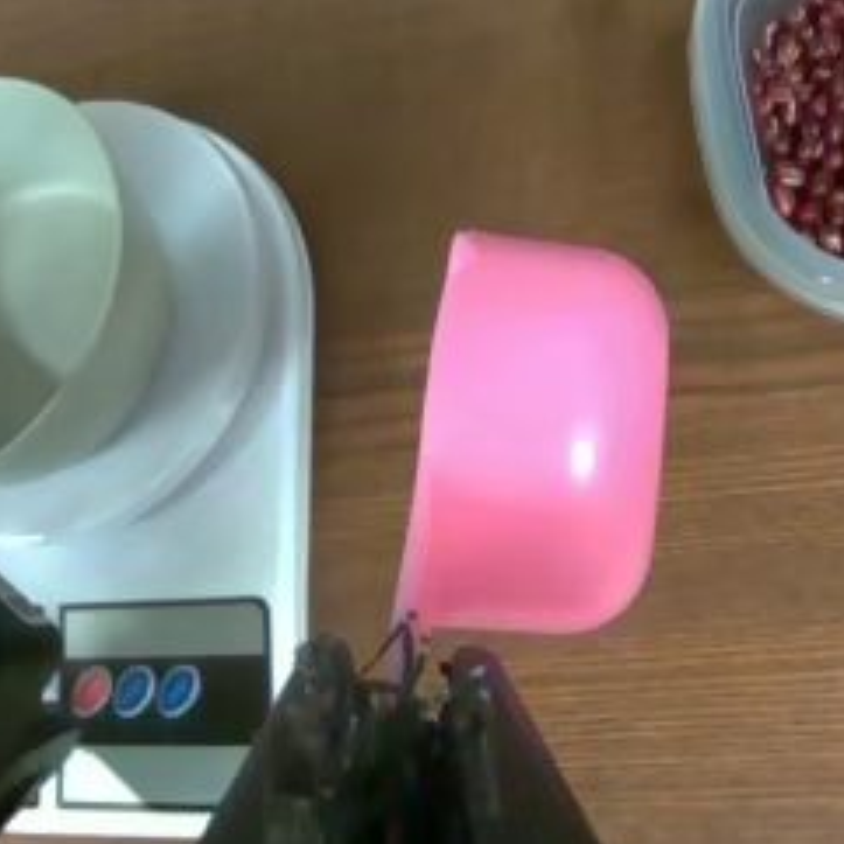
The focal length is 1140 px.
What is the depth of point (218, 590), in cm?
31.8
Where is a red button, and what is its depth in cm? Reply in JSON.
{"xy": [92, 688], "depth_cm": 32.4}
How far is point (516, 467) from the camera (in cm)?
9.9
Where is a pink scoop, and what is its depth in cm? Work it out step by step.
Pixel: (551, 344)
Edges: (517, 630), (565, 247)
Apparent size = √((565 - 517)² + (630 - 247)²) = 386 px
True size ≈ 3.5 cm
Distance = focal length × true size / apparent size = 1140 × 3.5 / 386 = 10.3 cm
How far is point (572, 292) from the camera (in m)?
0.104
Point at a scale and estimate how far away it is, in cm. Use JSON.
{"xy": [145, 544], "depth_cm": 32.9}
